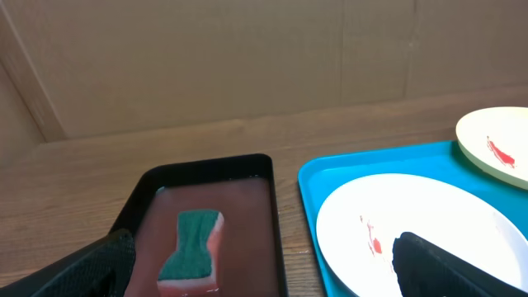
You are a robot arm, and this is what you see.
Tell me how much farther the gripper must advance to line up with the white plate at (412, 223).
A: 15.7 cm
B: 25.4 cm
A
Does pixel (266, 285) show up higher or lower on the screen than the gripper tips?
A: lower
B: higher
A
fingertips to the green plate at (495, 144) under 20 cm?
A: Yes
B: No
B
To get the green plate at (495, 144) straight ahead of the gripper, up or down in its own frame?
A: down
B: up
A
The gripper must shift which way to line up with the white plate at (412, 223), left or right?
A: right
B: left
A
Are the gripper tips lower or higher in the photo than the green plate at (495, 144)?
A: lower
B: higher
A
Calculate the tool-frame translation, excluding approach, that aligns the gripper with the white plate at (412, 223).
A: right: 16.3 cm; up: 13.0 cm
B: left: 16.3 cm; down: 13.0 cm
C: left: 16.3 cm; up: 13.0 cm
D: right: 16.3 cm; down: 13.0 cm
D
